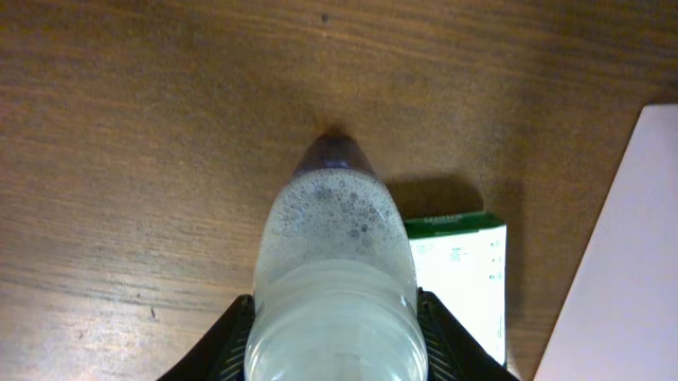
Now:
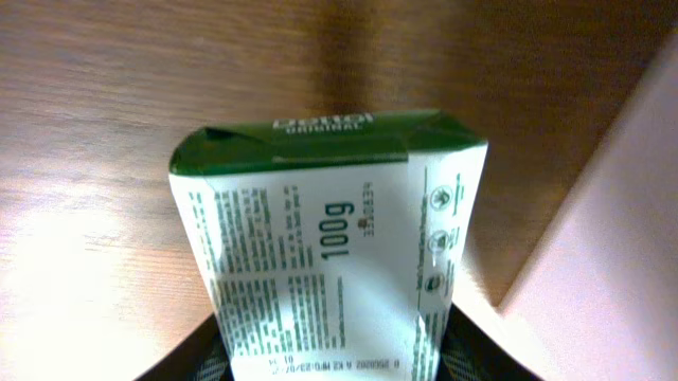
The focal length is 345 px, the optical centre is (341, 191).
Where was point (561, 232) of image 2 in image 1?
[559, 335]
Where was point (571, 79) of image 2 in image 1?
[549, 254]
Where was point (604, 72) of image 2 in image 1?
[565, 251]
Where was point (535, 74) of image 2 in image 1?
[531, 252]
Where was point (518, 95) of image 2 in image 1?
[523, 262]
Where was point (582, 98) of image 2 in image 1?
[557, 263]
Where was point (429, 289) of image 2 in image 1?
moved
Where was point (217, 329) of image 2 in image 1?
on the gripper
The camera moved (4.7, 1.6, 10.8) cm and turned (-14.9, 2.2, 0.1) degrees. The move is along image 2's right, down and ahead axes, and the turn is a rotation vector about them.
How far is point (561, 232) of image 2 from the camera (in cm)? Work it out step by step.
In image 1: (559, 335)
Lens distortion: small
Without the rotation = (559, 335) rotated by (14.9, -2.2, -0.1) degrees = (527, 236)
Shift in x = 527 - 561 = -34 px
Pixels from centre = 527 - 341 = 186 px
Depth = (focal length * move right - pixels from centre * move ahead) / shift = (345 * 4.7 - 186 * 10.8) / (-34) = (1621.5 - 2008.8) / (-34) = -387.3 / (-34) = 11.4 cm
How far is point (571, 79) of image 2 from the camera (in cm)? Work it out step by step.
In image 1: (549, 254)
Lens distortion: small
Without the rotation = (549, 254) rotated by (14.9, -2.2, -0.1) degrees = (529, 163)
Shift in y = 163 - 79 = 84 px
Pixels from centre = 163 - 191 = -28 px
Depth = (focal length * move down - pixels from centre * move ahead) / shift = (345 * 1.6 - (-28) * 10.8) / 84 = (552 - (-302.4)) / 84 = 854.4 / 84 = 10.2 cm
